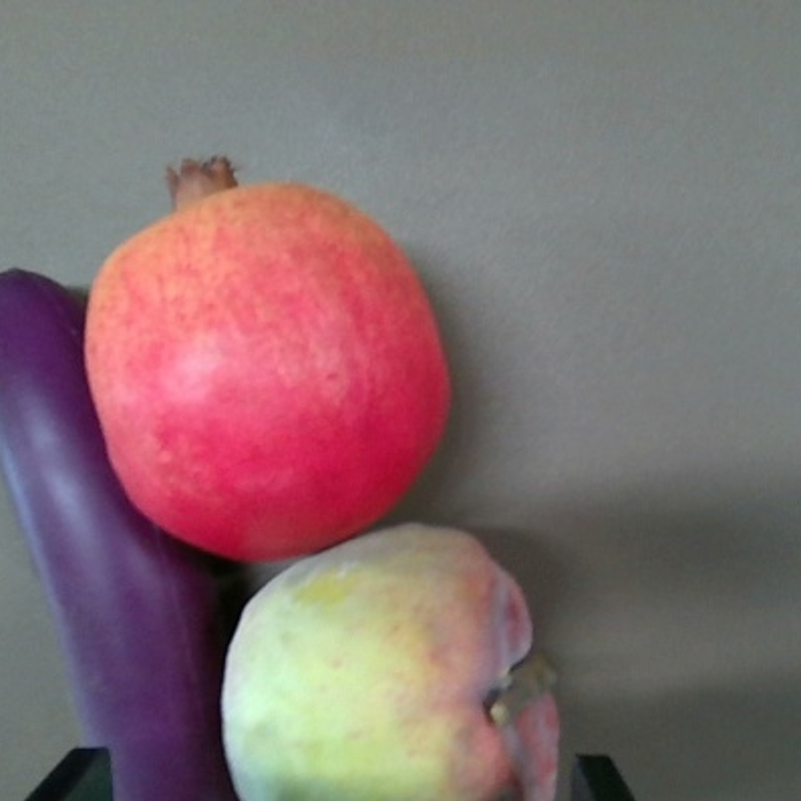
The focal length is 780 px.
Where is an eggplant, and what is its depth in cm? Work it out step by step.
Position in the image: (123, 626)
Edges: (62, 637), (219, 592)
Apparent size = √((219 - 62)² + (637 - 592)²) = 163 px
Physical size ≈ 3.7 cm
Depth = focal length × physical size / apparent size = 780 × 3.7 / 163 = 17.7 cm
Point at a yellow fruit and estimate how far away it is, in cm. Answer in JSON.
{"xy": [385, 713], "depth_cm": 14.5}
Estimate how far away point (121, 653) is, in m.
0.176
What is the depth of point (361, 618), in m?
0.150
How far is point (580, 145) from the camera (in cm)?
19.4
